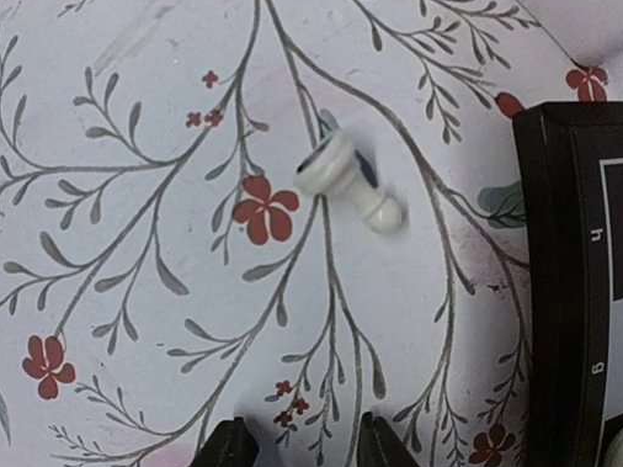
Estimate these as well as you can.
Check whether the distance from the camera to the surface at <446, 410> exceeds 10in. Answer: no
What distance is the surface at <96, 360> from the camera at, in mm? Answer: 94
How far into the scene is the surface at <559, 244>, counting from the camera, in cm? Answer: 8.1
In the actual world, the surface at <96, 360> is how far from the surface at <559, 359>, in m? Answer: 0.112
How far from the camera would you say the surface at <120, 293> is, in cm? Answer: 9.4
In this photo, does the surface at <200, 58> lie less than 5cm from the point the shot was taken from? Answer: no
